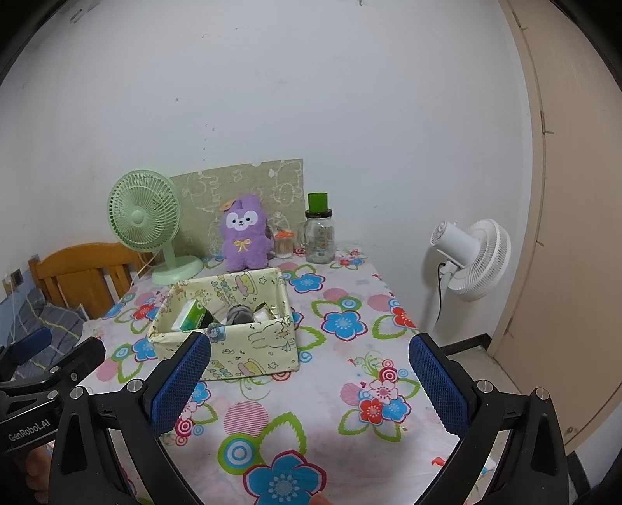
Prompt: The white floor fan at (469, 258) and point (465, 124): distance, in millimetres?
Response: 519 millimeters

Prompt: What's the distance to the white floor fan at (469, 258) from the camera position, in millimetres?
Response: 636 millimeters

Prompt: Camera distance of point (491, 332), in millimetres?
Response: 1113 millimeters

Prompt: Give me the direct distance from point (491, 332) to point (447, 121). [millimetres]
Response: 1212 millimeters

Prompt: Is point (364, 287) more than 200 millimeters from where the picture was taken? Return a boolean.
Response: True

